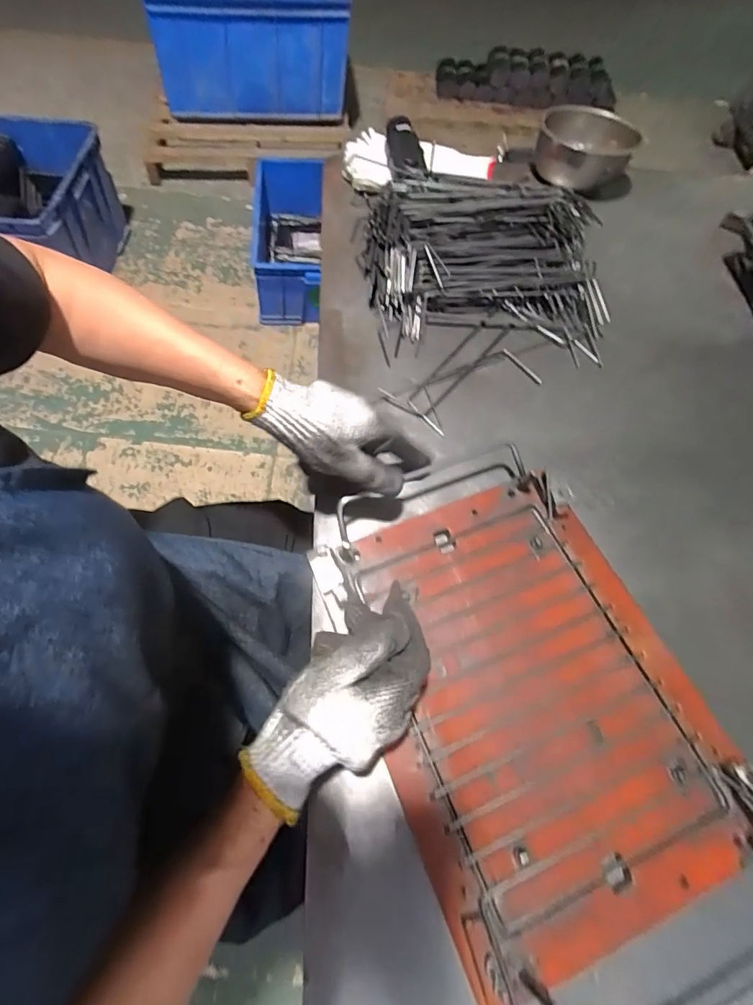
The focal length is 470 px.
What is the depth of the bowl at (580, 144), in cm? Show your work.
Edges: (535, 146), (640, 146)
Physical span ≈ 15.5 cm
Span in pixels = 640 − 535 = 105 px
Distance from the camera = focal length × physical span ÷ span in pixels = 470 × 15.5 ÷ 105 = 69.4 cm
